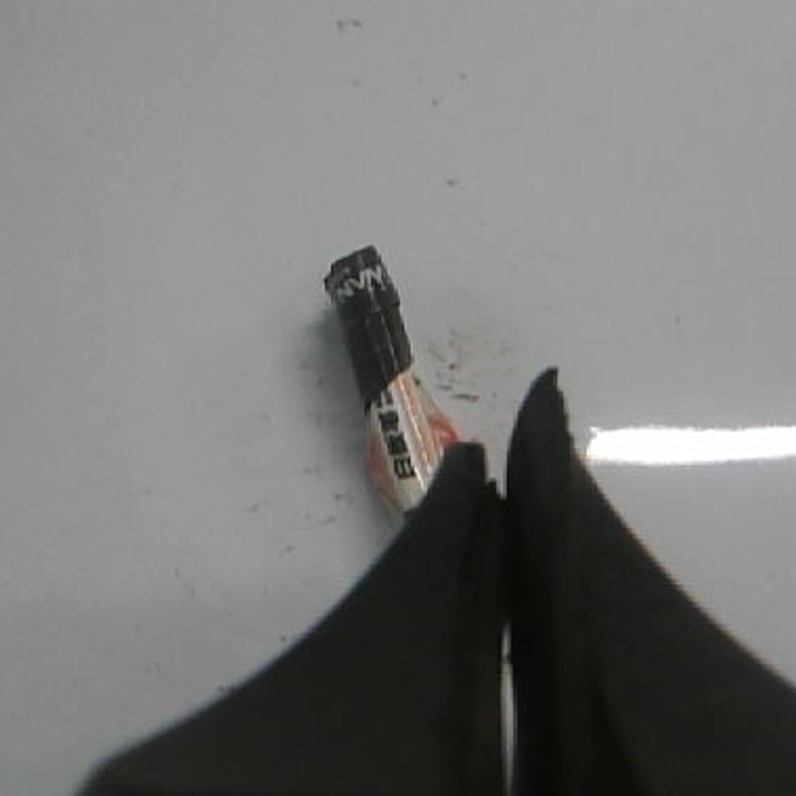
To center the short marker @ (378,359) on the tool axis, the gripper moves 3.9 centimetres left and 6.0 centimetres down.
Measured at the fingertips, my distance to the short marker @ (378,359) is 20.3 centimetres.
